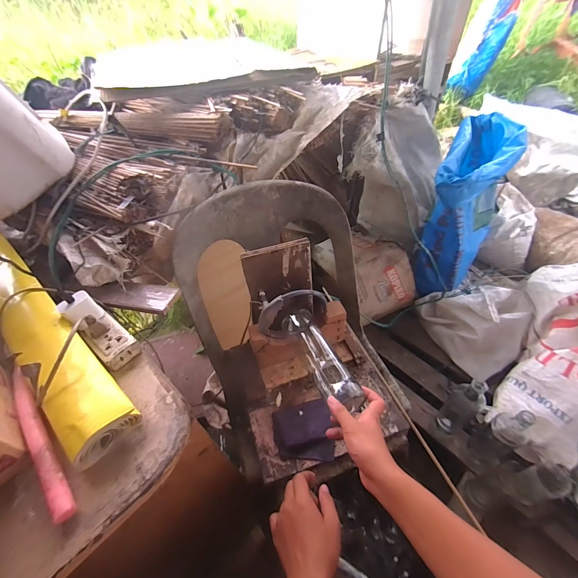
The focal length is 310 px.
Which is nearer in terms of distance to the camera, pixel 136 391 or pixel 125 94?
pixel 136 391

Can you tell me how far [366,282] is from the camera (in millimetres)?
1050

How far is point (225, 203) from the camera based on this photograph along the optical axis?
645 millimetres

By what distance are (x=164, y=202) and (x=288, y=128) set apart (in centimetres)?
36.5

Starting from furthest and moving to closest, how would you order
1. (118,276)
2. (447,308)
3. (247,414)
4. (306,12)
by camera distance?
(306,12) → (447,308) → (247,414) → (118,276)

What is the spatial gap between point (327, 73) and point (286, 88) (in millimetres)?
305

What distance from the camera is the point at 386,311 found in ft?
3.686

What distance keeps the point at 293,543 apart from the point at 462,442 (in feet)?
2.094

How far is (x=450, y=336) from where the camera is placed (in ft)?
3.334

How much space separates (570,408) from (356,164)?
0.923 meters

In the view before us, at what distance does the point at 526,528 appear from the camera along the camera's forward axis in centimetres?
73.4

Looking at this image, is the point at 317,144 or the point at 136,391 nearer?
the point at 136,391

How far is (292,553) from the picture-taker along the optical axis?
418 millimetres

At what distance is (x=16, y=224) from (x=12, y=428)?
48.1 centimetres

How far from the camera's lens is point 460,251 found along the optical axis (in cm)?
98.7

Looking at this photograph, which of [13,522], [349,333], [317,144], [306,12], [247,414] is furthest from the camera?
[306,12]

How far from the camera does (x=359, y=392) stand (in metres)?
0.533

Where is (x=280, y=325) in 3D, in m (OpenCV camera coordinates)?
(-0.019, 0.082, 0.668)

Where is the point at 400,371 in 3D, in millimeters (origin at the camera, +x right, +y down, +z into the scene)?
(380, 283, 1031)

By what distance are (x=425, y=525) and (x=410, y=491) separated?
0.036 m

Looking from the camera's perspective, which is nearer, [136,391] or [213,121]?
[136,391]

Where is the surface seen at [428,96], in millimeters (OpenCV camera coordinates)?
(493, -679, 1092)

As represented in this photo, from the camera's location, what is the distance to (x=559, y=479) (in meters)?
0.701
